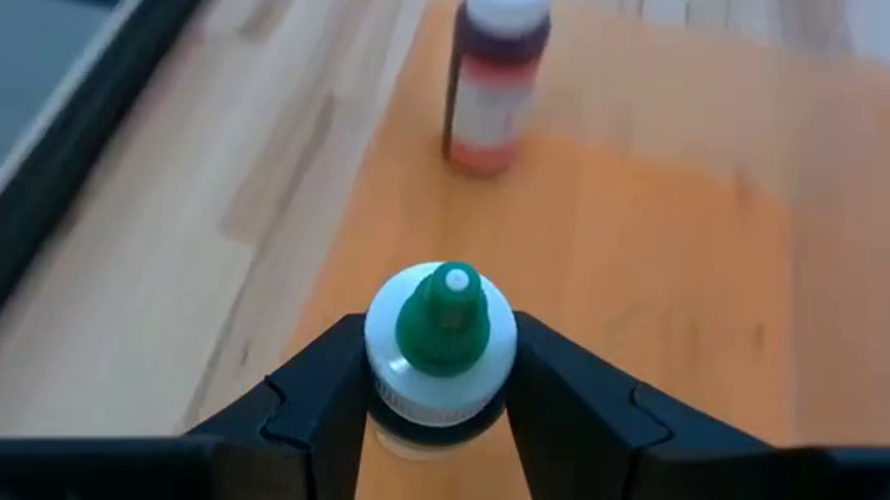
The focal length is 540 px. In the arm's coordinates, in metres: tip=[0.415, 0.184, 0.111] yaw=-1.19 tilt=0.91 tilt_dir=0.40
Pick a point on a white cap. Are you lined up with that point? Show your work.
White cap: pixel (437, 385)
Where the gripper would land if lowered straight down: (440, 341)
Error right in the picture ≈ -0.002 m
Error up in the picture ≈ -0.014 m
Picture right, in the arm's axes = (cos(yaw), sin(yaw)) = (cos(-1.19), sin(-1.19)) = (0.372, -0.928)
Picture up, in the arm's axes = (-sin(yaw), cos(yaw)) = (0.928, 0.372)
Move = error right · picture right + error up · picture up = -0.002 · (0.372, -0.928) + (-0.014) · (0.928, 0.372) = (-0.014, -0.003) m
Target = tip + move = (0.415, 0.184) + (-0.014, -0.003) = (0.401, 0.181) m
Length of the move = √((-0.014)² + (-0.003)²) = 0.014 m
Lined up (within 0.02 m)? 0.014 < 0.02, so yes
